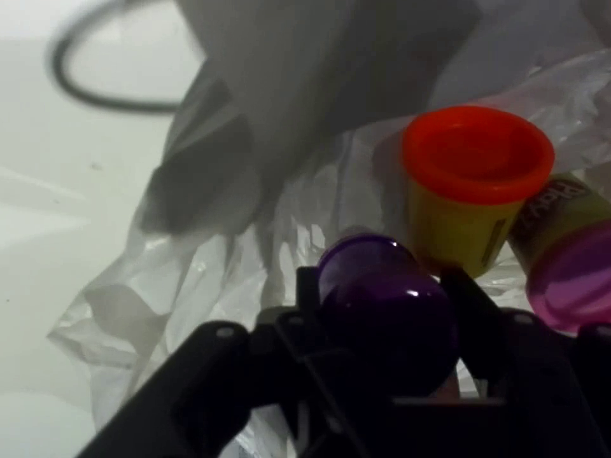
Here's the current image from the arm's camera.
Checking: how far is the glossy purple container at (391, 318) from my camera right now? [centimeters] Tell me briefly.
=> The camera is separated from the glossy purple container at (391, 318) by 13.9cm.
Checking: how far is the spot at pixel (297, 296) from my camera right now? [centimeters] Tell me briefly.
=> The camera is separated from the spot at pixel (297, 296) by 14.4cm.
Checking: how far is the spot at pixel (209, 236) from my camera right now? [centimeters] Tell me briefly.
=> The camera is separated from the spot at pixel (209, 236) by 19.8cm.
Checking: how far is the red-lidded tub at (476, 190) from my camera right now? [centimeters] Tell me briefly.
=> The camera is separated from the red-lidded tub at (476, 190) by 14.6cm.
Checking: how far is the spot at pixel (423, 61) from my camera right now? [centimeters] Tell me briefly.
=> The camera is separated from the spot at pixel (423, 61) by 17.1cm.
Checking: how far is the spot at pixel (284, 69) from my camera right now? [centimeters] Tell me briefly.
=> The camera is separated from the spot at pixel (284, 69) by 17.2cm.
